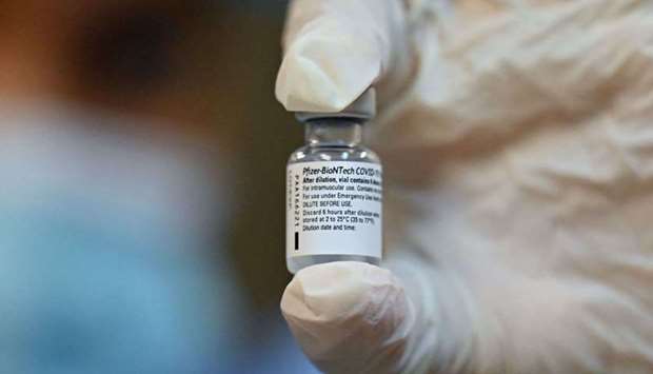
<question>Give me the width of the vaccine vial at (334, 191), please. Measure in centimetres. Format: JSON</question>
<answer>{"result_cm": 1.6}</answer>
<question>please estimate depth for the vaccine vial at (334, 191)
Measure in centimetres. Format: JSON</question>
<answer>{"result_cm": 22.6}</answer>
